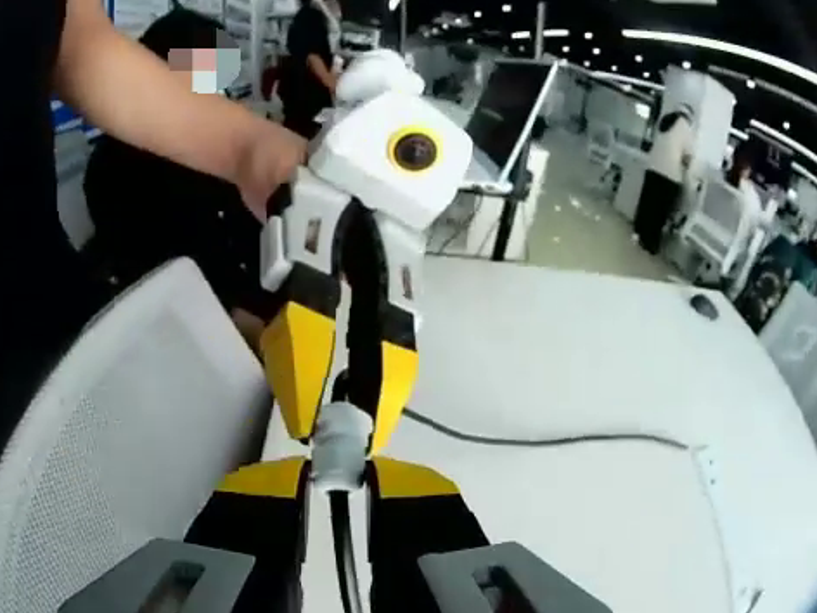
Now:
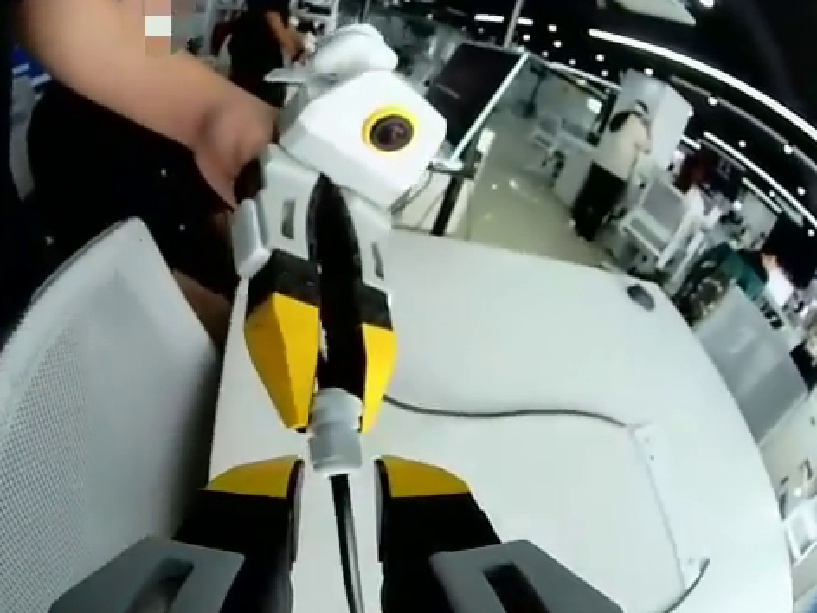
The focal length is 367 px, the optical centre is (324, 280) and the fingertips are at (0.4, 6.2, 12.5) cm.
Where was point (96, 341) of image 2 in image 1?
[145, 369]
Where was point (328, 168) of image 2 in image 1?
[357, 191]
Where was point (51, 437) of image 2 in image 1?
[95, 452]
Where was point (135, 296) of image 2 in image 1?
[187, 329]
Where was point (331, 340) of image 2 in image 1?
[353, 358]
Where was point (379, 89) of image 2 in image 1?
[399, 108]
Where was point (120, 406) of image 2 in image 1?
[167, 428]
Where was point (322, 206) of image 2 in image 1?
[352, 228]
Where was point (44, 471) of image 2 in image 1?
[84, 484]
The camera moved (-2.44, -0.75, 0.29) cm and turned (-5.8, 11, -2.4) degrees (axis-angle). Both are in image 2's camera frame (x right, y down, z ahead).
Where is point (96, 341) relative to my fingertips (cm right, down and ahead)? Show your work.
Same point in image 1: (145, 369)
Lens distortion: too large to triangulate
Depth by eye ~ 25.5 cm
Right of the camera ~ -18.7 cm
Down from the camera ~ 5.0 cm
Offset = (right, down, depth) - fingertips = (-18.7, 5.0, 25.5) - (0.4, 6.2, 12.5) = (-19.1, -1.2, 13.0) cm
Between the fingers? no
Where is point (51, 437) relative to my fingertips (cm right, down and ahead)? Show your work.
Same point in image 1: (95, 452)
Lens distortion: too large to triangulate
Depth by eye ~ 18.8 cm
Right of the camera ~ -19.3 cm
Down from the camera ~ 11.1 cm
Offset = (right, down, depth) - fingertips = (-19.3, 11.1, 18.8) - (0.4, 6.2, 12.5) = (-19.7, 4.9, 6.3) cm
Between the fingers? no
